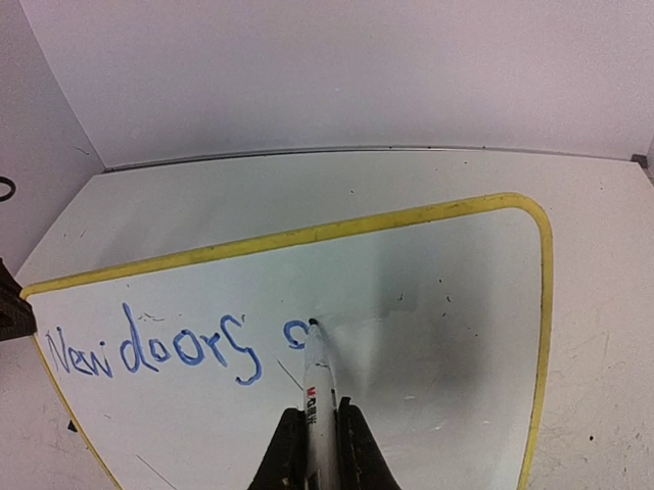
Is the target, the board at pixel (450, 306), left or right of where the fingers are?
Right, I think.

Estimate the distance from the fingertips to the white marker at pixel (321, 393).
Something like 0.4 inches.

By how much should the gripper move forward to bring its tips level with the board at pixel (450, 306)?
Looks like 2.0 inches.

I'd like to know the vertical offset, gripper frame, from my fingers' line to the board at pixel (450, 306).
Looks like 0.2 inches up.

